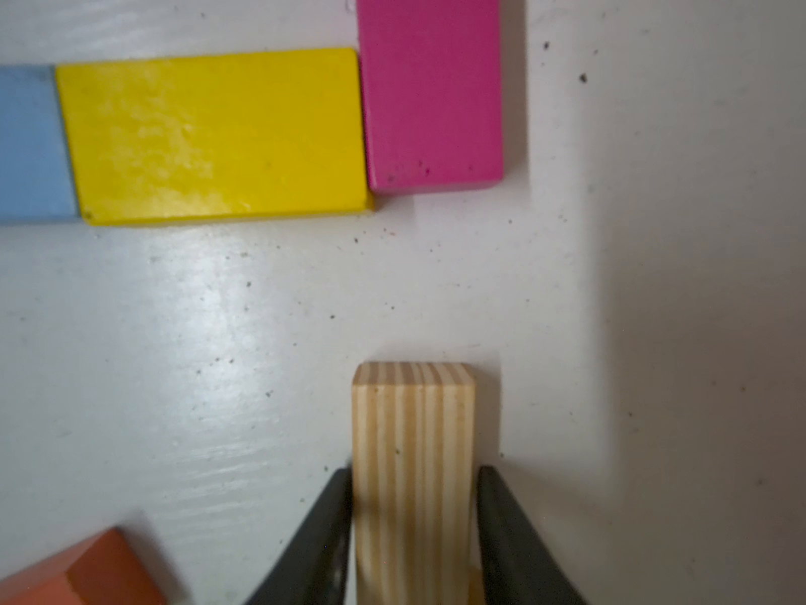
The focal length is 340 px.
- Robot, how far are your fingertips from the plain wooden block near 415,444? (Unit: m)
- 0.024 m
